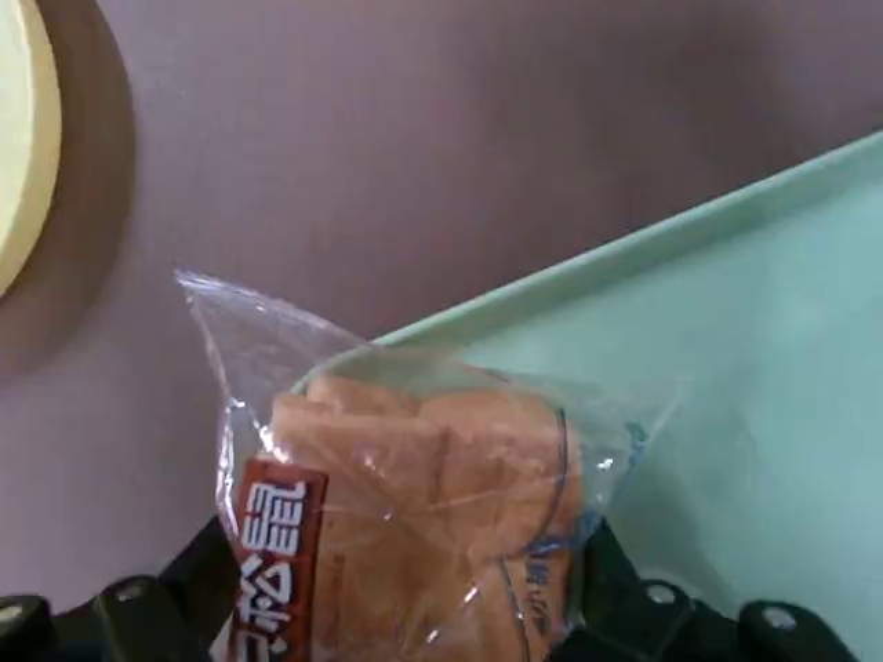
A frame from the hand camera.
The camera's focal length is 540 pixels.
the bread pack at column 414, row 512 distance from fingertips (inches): 1.6
